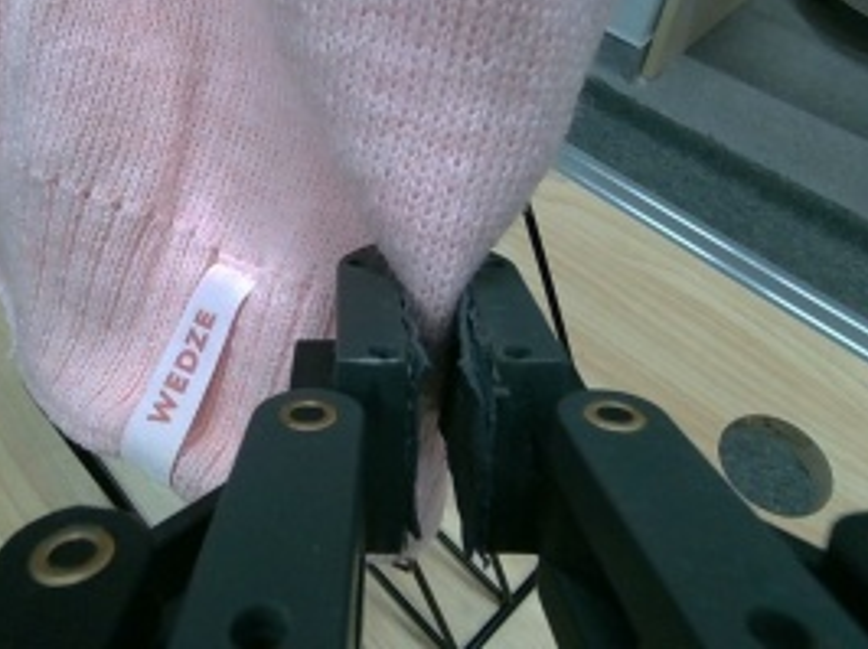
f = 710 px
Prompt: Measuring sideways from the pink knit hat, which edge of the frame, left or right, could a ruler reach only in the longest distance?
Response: right

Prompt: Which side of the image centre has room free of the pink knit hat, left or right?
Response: right

